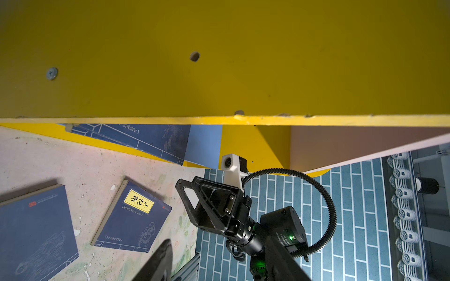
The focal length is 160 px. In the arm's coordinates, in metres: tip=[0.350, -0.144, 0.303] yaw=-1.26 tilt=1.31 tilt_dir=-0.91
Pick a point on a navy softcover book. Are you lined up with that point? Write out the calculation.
Navy softcover book: pixel (38, 244)
Spot straight below the gripper: left of the picture
Gap right in the picture ≈ 0.050 m
Gap up in the picture ≈ -0.084 m
Picture right, in the arm's axes = (cos(yaw), sin(yaw)) = (cos(-1.26), sin(-1.26)) = (0.306, -0.952)
Picture up, in the arm's axes = (-sin(yaw), cos(yaw)) = (0.952, 0.306)
Move = gap right * picture right + gap up * picture up = 0.050 * (0.306, -0.952) + (-0.084) * (0.952, 0.306) = (-0.065, -0.073) m
Target = tip + move = (0.350, -0.144) + (-0.065, -0.073) = (0.285, -0.217) m
Length of the move = sqrt((-0.065)^2 + (-0.073)^2) = 0.098 m
Lined up (within 0.02 m)? 0.098 >= 0.02, so no
